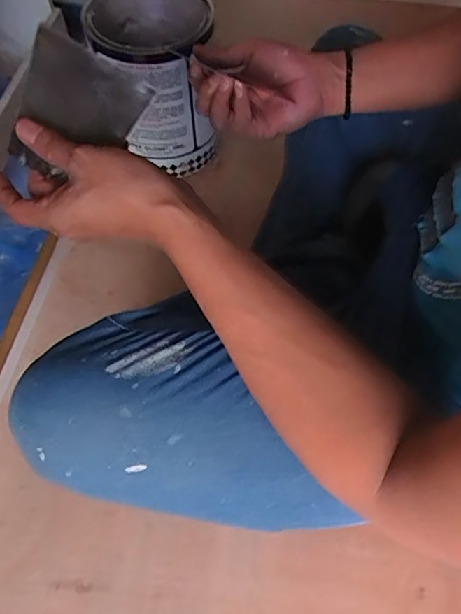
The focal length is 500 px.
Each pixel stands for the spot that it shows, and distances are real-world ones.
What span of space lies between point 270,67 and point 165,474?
40.0 centimetres

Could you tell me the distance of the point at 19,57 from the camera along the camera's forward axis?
1132 mm

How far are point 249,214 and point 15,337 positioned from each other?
40.8 cm

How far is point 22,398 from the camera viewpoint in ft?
1.149

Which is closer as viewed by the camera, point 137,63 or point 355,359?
point 355,359

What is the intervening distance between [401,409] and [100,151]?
0.861 ft

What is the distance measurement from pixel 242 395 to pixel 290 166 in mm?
391

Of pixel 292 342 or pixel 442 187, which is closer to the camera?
pixel 292 342

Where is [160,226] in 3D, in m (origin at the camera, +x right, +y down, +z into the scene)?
(-0.047, -0.055, 0.345)

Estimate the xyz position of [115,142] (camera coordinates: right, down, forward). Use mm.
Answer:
(-84, -120, 372)

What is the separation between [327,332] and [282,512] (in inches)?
5.62

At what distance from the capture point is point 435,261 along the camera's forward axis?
14.94 inches

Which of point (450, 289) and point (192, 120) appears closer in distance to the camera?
point (450, 289)

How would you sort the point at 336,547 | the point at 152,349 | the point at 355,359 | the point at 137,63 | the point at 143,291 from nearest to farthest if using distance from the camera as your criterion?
the point at 355,359, the point at 152,349, the point at 336,547, the point at 137,63, the point at 143,291

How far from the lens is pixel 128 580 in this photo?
1.620ft

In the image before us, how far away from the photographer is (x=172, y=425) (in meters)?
0.338

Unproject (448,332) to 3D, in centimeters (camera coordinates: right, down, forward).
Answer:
(16.9, 2.0, 38.1)

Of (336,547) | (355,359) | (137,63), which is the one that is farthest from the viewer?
(137,63)

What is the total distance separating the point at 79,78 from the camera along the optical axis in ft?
1.220

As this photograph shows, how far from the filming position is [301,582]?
0.489 metres

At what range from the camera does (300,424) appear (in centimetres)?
30.7

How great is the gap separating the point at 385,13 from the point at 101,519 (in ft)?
3.360

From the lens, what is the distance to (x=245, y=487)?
1.152 ft
